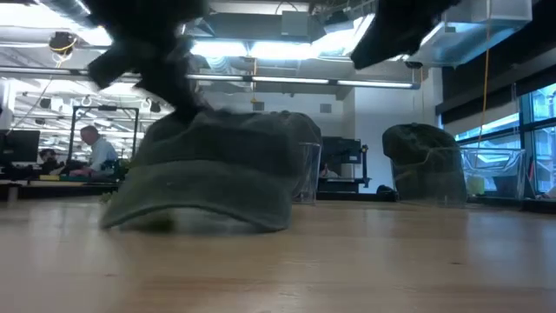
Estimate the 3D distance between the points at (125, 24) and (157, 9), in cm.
3.6
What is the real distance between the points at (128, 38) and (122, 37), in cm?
0.5
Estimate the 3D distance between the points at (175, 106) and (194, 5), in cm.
11.1
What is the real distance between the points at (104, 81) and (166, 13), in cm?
9.6
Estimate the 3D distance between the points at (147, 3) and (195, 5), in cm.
4.7
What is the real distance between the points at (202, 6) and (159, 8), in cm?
4.5
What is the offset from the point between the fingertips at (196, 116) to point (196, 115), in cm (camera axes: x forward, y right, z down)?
-0.7, 0.2, -0.1
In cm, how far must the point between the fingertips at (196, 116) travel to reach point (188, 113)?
1.3
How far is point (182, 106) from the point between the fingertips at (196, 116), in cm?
2.3
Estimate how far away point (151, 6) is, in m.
0.280
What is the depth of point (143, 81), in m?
0.298
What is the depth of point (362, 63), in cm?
40.0
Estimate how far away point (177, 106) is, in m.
0.335
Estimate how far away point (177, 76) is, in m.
0.320
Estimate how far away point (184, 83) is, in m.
0.340
